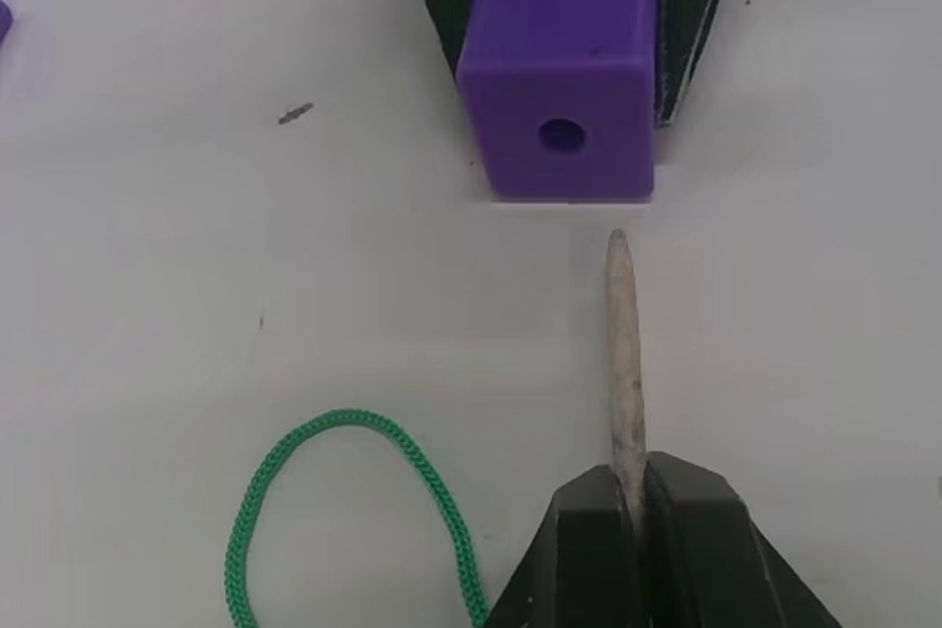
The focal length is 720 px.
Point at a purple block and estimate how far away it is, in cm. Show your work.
Pixel: (556, 107)
Edges: (458, 92), (653, 96)
Span in pixels = sqrt((653 - 458)^2 + (96 - 92)^2) = 195 px
Actual span: about 2.9 cm
Distance from the camera = focal length * actual span / span in pixels = 720 * 2.9 / 195 = 10.7 cm
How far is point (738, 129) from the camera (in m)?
0.128
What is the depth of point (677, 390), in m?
0.110
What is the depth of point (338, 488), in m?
0.112
